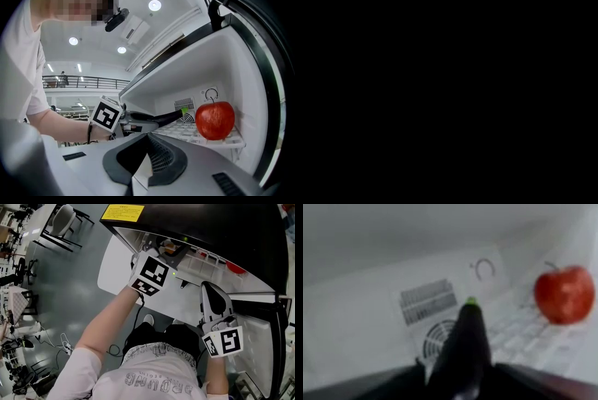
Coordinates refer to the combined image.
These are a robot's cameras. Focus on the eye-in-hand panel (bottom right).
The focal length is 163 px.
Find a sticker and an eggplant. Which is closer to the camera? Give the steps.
Sticker: at (428, 302), depth ≈ 23.6 cm
Eggplant: at (461, 362), depth ≈ 9.4 cm
Compare the depths: 9.4 < 23.6
Closer: eggplant
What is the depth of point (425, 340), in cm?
22.1
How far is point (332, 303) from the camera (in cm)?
16.5
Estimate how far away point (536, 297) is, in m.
0.192
